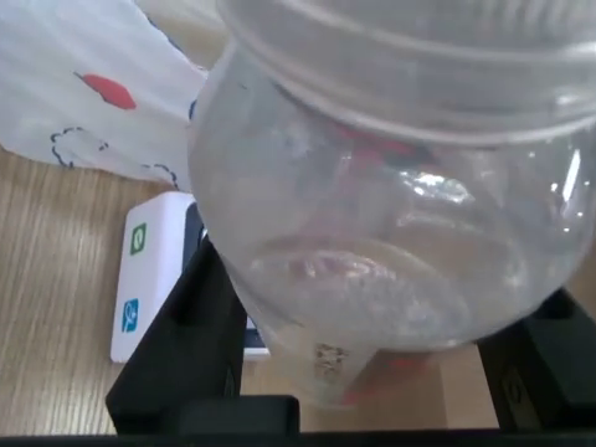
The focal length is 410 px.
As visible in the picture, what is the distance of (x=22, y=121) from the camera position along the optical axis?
0.737 ft

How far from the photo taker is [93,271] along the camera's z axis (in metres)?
0.248

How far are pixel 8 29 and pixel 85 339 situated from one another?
0.163m

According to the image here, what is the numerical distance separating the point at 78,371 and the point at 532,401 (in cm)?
23.1

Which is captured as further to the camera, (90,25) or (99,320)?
(99,320)

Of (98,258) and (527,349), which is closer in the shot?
(527,349)

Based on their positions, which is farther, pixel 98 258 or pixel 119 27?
pixel 98 258

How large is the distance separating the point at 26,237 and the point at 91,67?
0.332 ft

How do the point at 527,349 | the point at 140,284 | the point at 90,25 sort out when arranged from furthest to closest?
the point at 140,284, the point at 90,25, the point at 527,349

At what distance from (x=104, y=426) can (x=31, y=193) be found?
0.139 meters

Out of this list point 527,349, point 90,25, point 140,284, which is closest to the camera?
point 527,349

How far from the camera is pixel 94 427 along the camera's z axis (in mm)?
228

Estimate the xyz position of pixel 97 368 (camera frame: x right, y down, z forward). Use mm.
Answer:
(-113, 82, 235)

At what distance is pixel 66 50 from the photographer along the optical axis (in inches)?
7.76

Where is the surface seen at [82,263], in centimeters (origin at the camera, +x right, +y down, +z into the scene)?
(-12.7, 2.4, 24.6)

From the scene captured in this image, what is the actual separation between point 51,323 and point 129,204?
86mm

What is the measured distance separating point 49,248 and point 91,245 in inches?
0.89

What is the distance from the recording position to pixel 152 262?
23.1cm

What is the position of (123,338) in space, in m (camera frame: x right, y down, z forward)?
(-0.096, 0.063, 0.229)

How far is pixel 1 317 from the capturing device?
0.212 m

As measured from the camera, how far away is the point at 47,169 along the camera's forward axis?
0.247 metres

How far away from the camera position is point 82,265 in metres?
0.246

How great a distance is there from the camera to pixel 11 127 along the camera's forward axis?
22.6 centimetres
